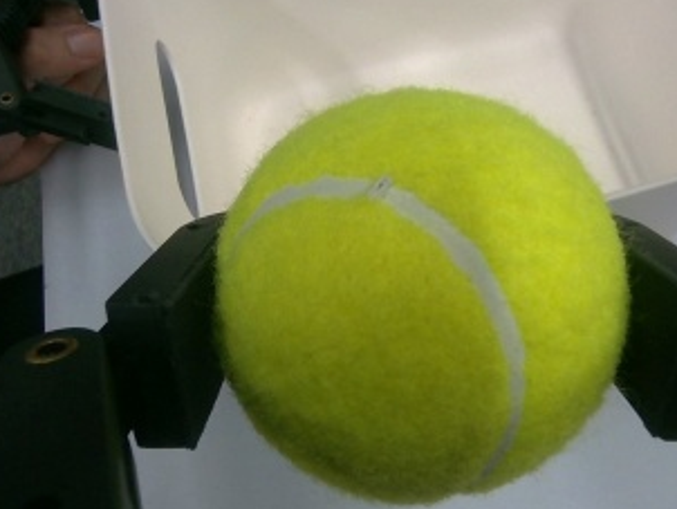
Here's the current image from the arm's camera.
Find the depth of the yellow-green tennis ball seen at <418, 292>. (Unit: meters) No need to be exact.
Roughly 0.06 m.
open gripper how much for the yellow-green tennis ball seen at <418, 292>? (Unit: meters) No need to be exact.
Roughly 0.06 m.
